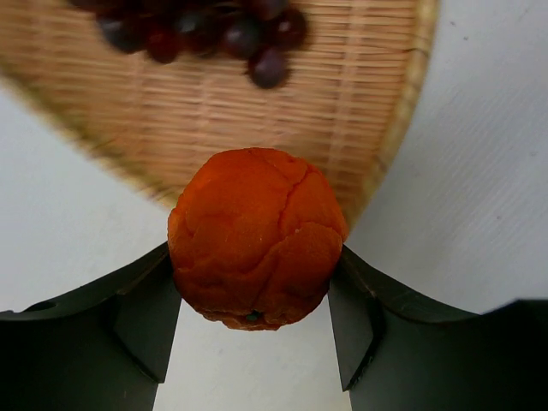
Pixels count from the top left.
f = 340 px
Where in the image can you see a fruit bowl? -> (215, 112)
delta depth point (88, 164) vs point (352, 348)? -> About 0.129 m.
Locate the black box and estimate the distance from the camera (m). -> Not in the image.
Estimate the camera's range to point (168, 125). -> About 0.189 m.
